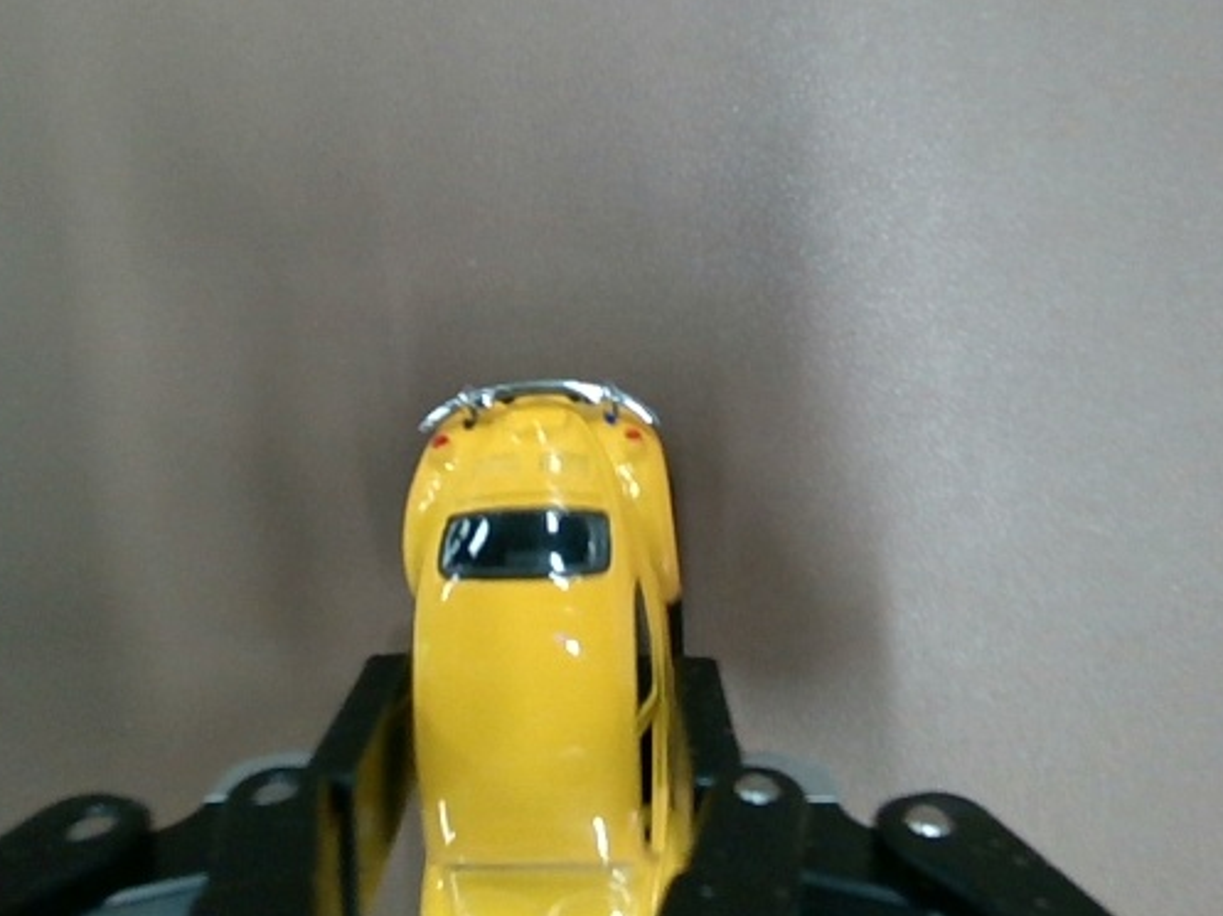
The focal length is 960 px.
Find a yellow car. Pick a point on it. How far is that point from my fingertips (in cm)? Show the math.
Where the fingertips would meet: at (540, 706), depth ≈ 16.4 cm
Yellow car: at (540, 562), depth ≈ 14.4 cm
Ahead = object depth - fingertip depth = 14.4 - 16.4 = -2.0 cm
Right of the fingertips ≈ 0.1 cm
Down from the fingertips ≈ -2.9 cm
Distance = sqrt(ahead^2 + right^2 + down^2) = sqrt((-2.0)^2 + 0.1^2 + (-2.9)^2) = 3.5 cm
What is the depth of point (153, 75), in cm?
17.6
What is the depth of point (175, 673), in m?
0.180
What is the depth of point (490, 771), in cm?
14.2
